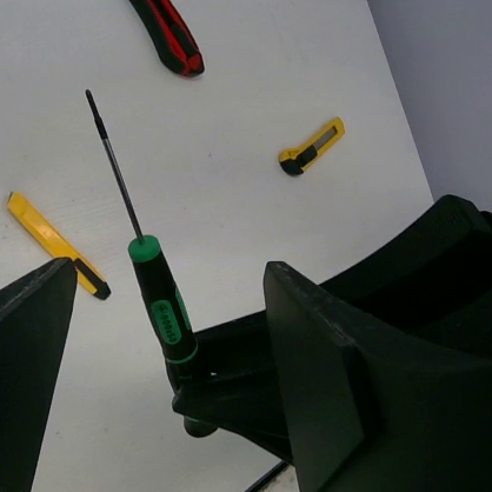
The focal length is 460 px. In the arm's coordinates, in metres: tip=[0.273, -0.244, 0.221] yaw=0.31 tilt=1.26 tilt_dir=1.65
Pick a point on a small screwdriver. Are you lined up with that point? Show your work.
Small screwdriver: pixel (164, 304)
Spot straight below the gripper: (170, 269)
Gap right in the image ≈ 0.000 m
Gap up in the image ≈ -0.012 m
Image right, in the arm's axes = (cos(yaw), sin(yaw)) = (cos(0.31), sin(0.31)) = (0.952, 0.305)
Image up, in the arm's axes = (-sin(yaw), cos(yaw)) = (-0.305, 0.952)
Move = gap right × image right + gap up × image up = 0.000 × (0.952, 0.305) + (-0.012) × (-0.305, 0.952) = (0.004, -0.011) m
New position = tip + move = (0.273, -0.244) + (0.004, -0.011) = (0.277, -0.255) m
Distance to move = √(0.004² + (-0.011)²) = 0.012 m
Lined up (within 0.02 m)? 0.012 < 0.02, so yes
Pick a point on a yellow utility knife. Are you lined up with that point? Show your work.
Yellow utility knife: pixel (22, 210)
Spot straight below the gripper: (170, 269)
Gap right in the image ≈ 0.002 m
Gap up in the image ≈ 0.070 m
Image right, in the arm's axes = (cos(yaw), sin(yaw)) = (cos(0.31), sin(0.31)) = (0.952, 0.305)
Image up, in the arm's axes = (-sin(yaw), cos(yaw)) = (-0.305, 0.952)
Move = gap right × image right + gap up × image up = 0.002 × (0.952, 0.305) + 0.070 × (-0.305, 0.952) = (-0.019, 0.067) m
New position = tip + move = (0.273, -0.244) + (-0.019, 0.067) = (0.254, -0.177) m
Distance to move = √((-0.019)² + 0.067²) = 0.070 m
Lined up (within 0.02 m)? 0.070 ≥ 0.02, so no
